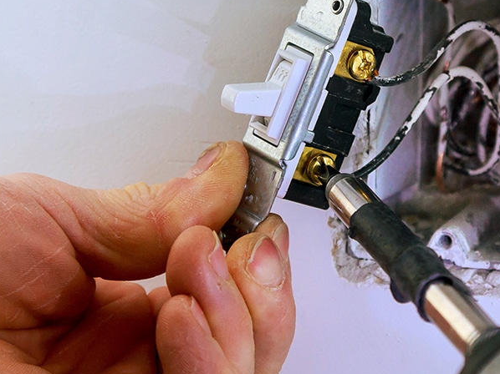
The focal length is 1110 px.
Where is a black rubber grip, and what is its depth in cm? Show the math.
Pixel: (399, 253)
Edges: (359, 209), (425, 316)
Size in the image = sqrt((425 - 359)**2 + (316 - 209)**2) = 126 px
Actual size ~ 3.1 cm
Depth = focal length * actual size / size in the image = 1110 * 3.1 / 126 = 27.3 cm
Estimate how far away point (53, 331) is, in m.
0.34
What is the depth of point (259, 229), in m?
0.32
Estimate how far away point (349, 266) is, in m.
0.34
